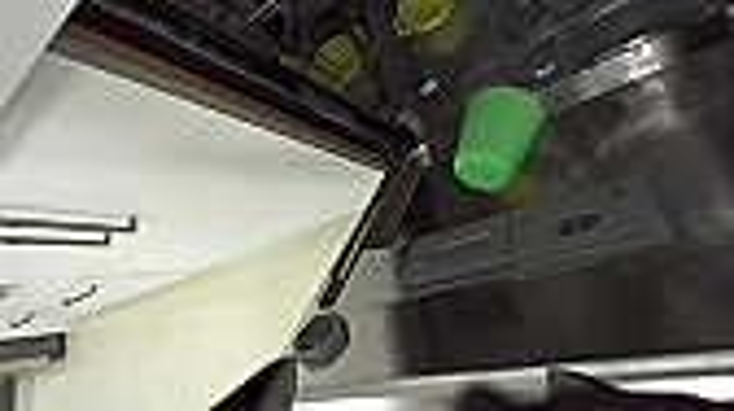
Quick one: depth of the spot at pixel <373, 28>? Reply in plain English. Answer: Seen from the camera, the spot at pixel <373, 28> lies at a depth of 86.2 cm.
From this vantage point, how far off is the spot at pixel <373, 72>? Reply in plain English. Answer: In this image, the depth of the spot at pixel <373, 72> is roughly 87.0 cm.
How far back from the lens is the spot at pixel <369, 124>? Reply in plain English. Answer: Along the camera's viewing axis, the spot at pixel <369, 124> is 73.1 cm out.
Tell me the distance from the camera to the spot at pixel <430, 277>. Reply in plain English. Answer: The depth of the spot at pixel <430, 277> is 34.5 cm.
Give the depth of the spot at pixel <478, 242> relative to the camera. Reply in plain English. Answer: The estimated depth of the spot at pixel <478, 242> from the camera is 34.7 cm.
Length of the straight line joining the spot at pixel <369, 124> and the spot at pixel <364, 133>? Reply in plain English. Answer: Straight-line distance, the spot at pixel <369, 124> to the spot at pixel <364, 133>: 1.9 cm.
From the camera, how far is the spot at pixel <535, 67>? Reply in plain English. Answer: In this image, the depth of the spot at pixel <535, 67> is roughly 71.7 cm.
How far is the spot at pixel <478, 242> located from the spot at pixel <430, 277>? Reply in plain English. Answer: Taking depth into account, the spot at pixel <478, 242> and the spot at pixel <430, 277> are 5.2 cm apart.
